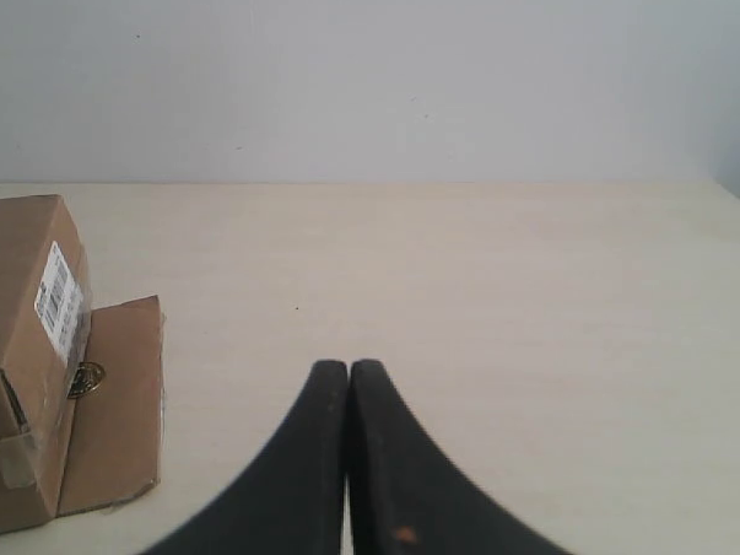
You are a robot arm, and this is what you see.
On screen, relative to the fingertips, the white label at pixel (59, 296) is higher.
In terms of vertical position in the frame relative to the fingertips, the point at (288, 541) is further down.
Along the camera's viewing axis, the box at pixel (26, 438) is 28.3 centimeters out.
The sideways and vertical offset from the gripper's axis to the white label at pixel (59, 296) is 16.6 centimeters to the left and 8.7 centimeters down.
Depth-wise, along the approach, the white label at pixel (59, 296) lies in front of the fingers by 22.5 centimeters.
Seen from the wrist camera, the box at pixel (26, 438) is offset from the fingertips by 14.6 centimeters to the left.
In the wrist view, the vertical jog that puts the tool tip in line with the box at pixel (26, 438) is 11.5 centimeters down.
